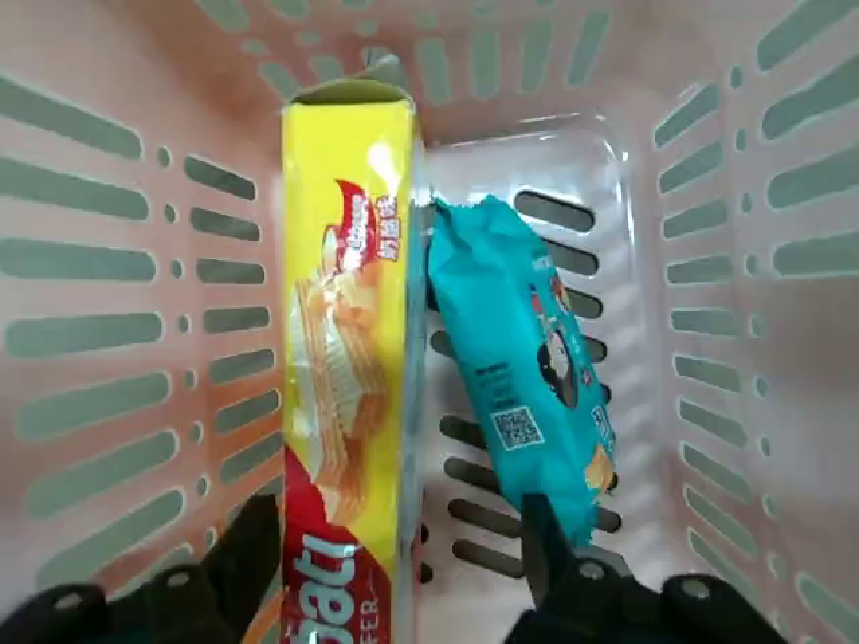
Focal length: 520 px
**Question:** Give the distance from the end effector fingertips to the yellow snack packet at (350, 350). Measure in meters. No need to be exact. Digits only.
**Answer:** 0.06

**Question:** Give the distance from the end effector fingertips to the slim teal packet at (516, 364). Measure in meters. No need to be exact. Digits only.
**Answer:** 0.06

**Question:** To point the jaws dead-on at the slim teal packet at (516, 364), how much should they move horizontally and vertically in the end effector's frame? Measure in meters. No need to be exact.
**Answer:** right by 0.04 / up by 0.04

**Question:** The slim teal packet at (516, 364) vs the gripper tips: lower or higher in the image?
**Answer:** higher

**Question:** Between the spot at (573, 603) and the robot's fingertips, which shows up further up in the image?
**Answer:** the robot's fingertips

